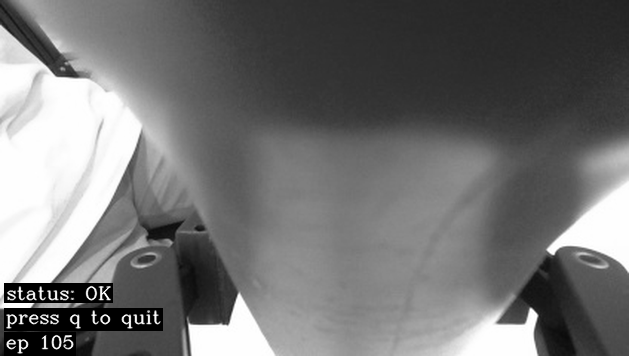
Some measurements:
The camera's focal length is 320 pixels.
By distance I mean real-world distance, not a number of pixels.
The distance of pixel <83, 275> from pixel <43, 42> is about 1372 mm.
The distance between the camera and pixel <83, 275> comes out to 263 mm.
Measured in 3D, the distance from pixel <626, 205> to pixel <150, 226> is 430 mm.
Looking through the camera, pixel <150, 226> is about 391 mm away.
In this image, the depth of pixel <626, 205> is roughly 173 mm.
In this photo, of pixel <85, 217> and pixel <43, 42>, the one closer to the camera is pixel <85, 217>.
